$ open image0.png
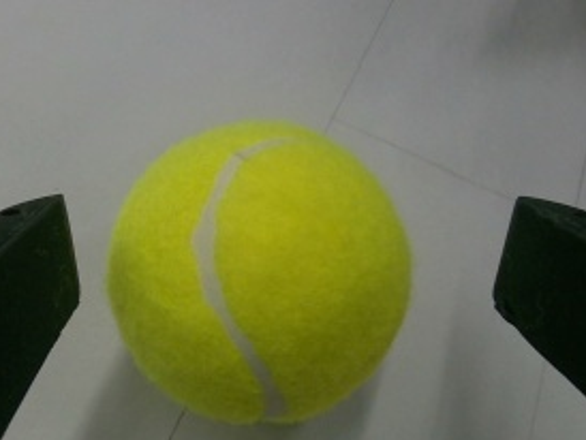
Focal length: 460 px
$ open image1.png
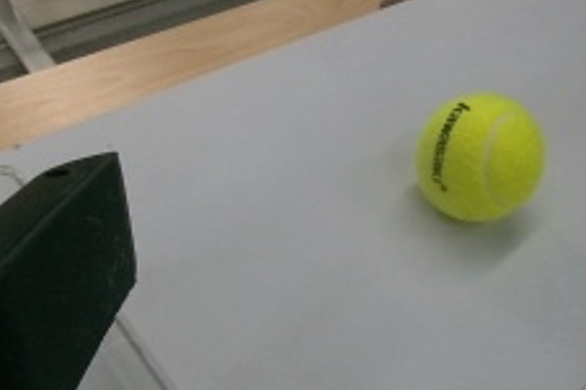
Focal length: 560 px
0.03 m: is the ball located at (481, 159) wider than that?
Yes
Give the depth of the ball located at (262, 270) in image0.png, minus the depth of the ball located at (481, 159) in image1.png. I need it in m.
-0.19
